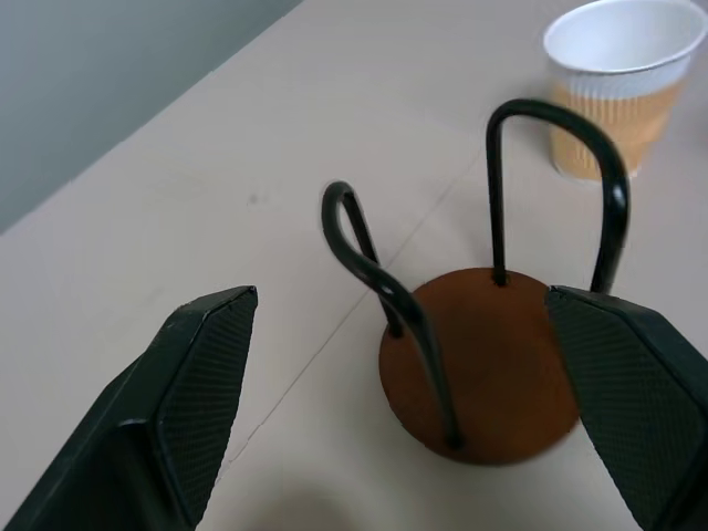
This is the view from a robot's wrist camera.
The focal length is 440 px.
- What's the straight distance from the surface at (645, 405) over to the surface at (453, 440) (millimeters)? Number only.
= 149
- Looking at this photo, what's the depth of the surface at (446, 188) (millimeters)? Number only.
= 319
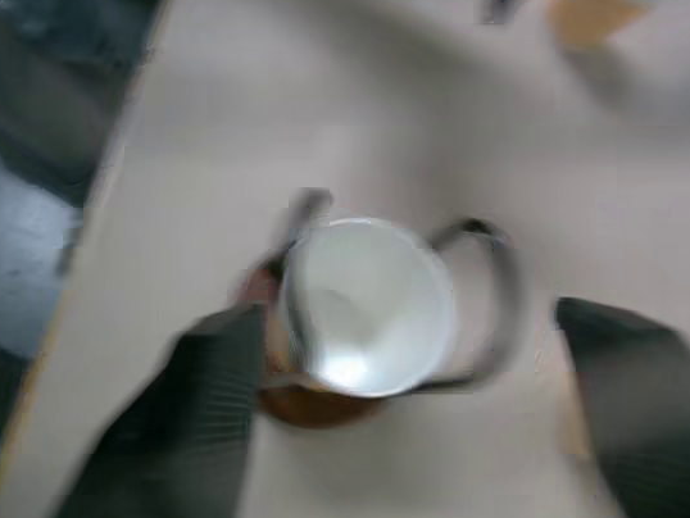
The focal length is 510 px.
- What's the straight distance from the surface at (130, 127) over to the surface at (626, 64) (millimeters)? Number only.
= 400
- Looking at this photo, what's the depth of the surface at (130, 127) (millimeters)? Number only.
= 295
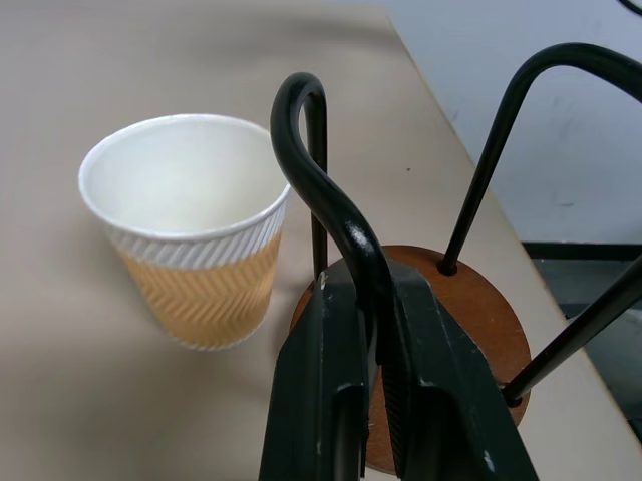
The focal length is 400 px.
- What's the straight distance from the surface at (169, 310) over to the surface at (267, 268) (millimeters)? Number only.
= 43
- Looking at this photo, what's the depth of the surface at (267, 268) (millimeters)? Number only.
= 163
